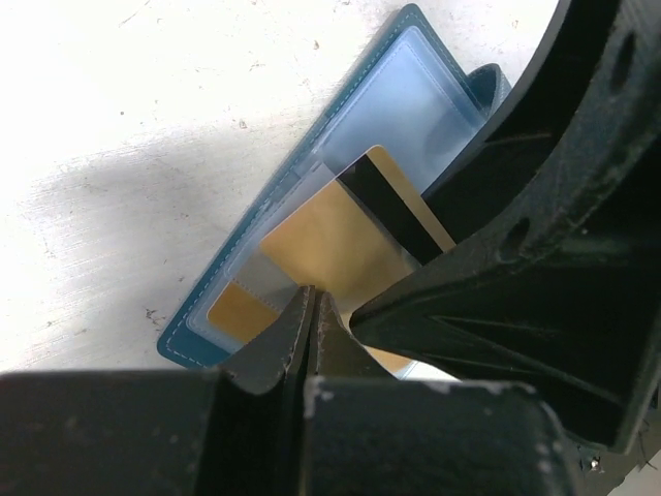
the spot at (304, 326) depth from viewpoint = 106 mm
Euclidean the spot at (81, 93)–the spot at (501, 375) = 139 mm
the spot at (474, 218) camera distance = 142 mm
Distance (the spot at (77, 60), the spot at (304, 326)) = 97 mm
